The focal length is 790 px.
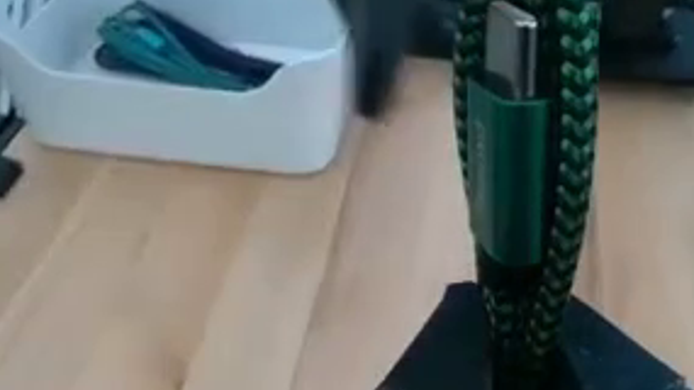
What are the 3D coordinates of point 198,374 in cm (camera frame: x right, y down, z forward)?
(-6.3, 7.8, 35.2)

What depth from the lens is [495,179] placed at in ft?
0.27

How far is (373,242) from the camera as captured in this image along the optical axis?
1.336 feet

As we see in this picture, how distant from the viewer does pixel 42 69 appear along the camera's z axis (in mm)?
423

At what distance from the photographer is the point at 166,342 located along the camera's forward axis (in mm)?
365

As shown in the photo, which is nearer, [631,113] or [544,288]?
[544,288]

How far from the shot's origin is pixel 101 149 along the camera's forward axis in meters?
0.46

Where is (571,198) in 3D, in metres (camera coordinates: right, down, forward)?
(0.024, 0.000, 0.081)

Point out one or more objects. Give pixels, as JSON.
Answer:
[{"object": "green cable", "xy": [522, 115]}]

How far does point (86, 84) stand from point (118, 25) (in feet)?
0.28

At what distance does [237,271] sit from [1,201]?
0.452ft

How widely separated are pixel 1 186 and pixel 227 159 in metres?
0.12

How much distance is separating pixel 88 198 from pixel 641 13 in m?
0.35

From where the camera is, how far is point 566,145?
79mm

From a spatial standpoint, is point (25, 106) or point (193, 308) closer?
point (193, 308)

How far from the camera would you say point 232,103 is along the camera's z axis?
412 mm

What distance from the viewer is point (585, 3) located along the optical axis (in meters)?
0.07

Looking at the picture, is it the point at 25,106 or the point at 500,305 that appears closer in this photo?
the point at 500,305
